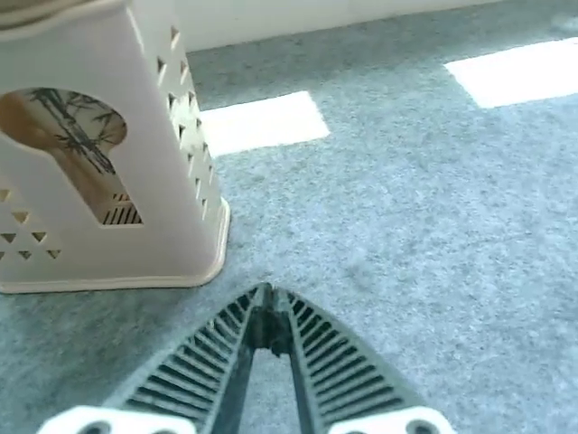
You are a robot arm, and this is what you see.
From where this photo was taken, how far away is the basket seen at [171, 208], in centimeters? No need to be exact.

20 cm

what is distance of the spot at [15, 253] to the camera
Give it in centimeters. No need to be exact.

22 cm

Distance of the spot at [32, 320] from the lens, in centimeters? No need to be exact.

23 cm

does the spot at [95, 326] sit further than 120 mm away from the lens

Yes

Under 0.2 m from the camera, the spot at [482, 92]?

No

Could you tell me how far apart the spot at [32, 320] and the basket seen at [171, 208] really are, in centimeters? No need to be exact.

11 cm

